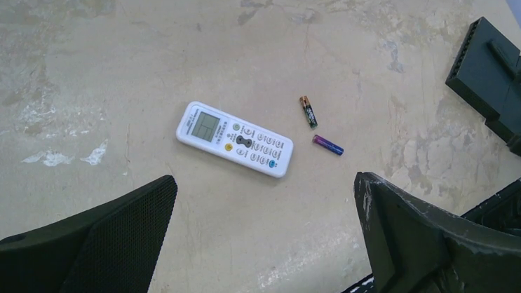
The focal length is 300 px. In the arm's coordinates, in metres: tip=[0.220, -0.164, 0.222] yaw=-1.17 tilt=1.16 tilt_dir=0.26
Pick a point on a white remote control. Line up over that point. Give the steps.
White remote control: at (213, 131)
Spot straight below the gripper: (219, 200)
Error right in the image ~ -0.014 m
Error up in the image ~ 0.072 m
Image right, in the arm's axes = (cos(yaw), sin(yaw)) = (cos(-1.17), sin(-1.17)) = (0.390, -0.921)
Image up, in the arm's axes = (-sin(yaw), cos(yaw)) = (0.921, 0.390)
Move = error right * image right + error up * image up = -0.014 * (0.390, -0.921) + 0.072 * (0.921, 0.390) = (0.061, 0.041) m
Target = tip + move = (0.220, -0.164) + (0.061, 0.041) = (0.281, -0.123) m
Distance to move = sqrt(0.061**2 + 0.041**2) = 0.073 m
Lined up before the move (within 0.02 m)? 0.073 >= 0.02, so no
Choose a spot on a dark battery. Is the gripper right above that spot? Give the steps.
Dark battery: at (303, 100)
Spot straight below the gripper: (219, 200)
Error right in the image ~ 0.101 m
Error up in the image ~ 0.130 m
Image right, in the arm's axes = (cos(yaw), sin(yaw)) = (cos(-1.17), sin(-1.17)) = (0.390, -0.921)
Image up, in the arm's axes = (-sin(yaw), cos(yaw)) = (0.921, 0.390)
Move = error right * image right + error up * image up = 0.101 * (0.390, -0.921) + 0.130 * (0.921, 0.390) = (0.159, -0.042) m
Target = tip + move = (0.220, -0.164) + (0.159, -0.042) = (0.379, -0.206) m
Distance to move = sqrt(0.159**2 + (-0.042)**2) = 0.164 m
Lined up (within 0.02 m)? 0.164 >= 0.02, so no
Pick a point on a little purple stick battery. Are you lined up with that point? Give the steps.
Little purple stick battery: at (318, 140)
Spot straight below the gripper: (219, 200)
Error right in the image ~ 0.121 m
Error up in the image ~ 0.077 m
Image right, in the arm's axes = (cos(yaw), sin(yaw)) = (cos(-1.17), sin(-1.17)) = (0.390, -0.921)
Image up, in the arm's axes = (-sin(yaw), cos(yaw)) = (0.921, 0.390)
Move = error right * image right + error up * image up = 0.121 * (0.390, -0.921) + 0.077 * (0.921, 0.390) = (0.118, -0.081) m
Target = tip + move = (0.220, -0.164) + (0.118, -0.081) = (0.338, -0.245) m
Distance to move = sqrt(0.118**2 + (-0.081)**2) = 0.143 m
Lined up (within 0.02 m)? 0.143 >= 0.02, so no
